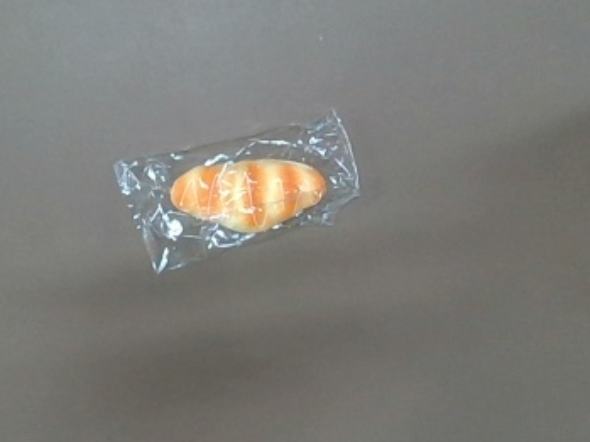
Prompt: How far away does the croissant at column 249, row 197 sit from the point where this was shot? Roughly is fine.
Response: 55 centimeters.

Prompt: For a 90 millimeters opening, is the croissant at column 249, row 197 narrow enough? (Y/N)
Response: Y.

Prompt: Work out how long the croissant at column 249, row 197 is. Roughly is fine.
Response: 13 centimeters.

